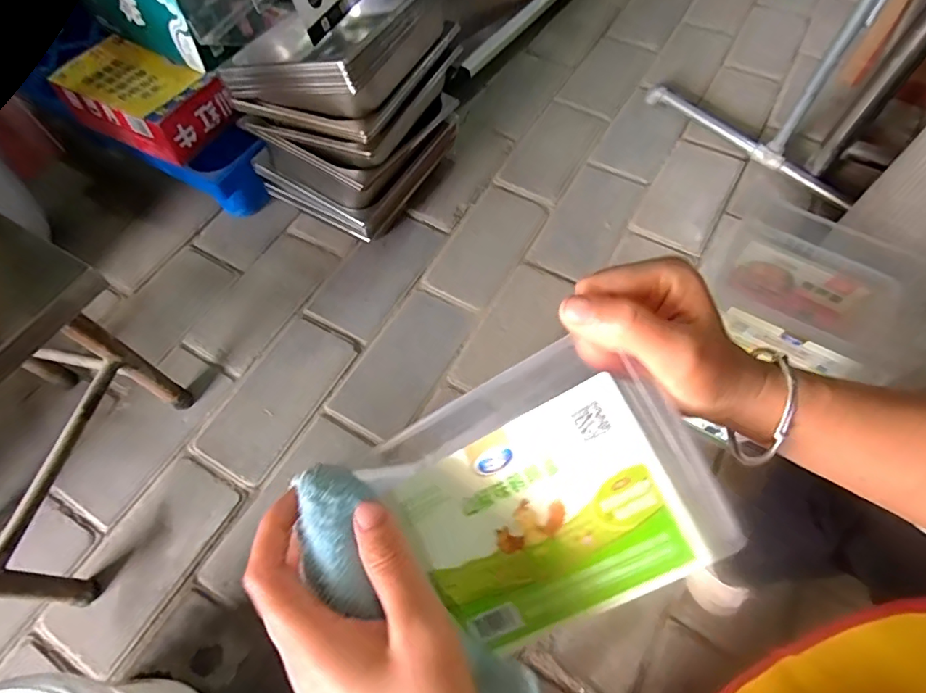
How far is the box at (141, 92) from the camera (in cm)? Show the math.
Edge pixels: (62, 65), (221, 130)
Actual span ≈ 32.0 cm
Span in the image = √((221 − 62)² + (130 − 65)²) = 172 px
Focal length ≈ 500 px
Distance from the camera = focal length × actual span / span in the image = 500 × 32.0 / 172 = 93.0 cm
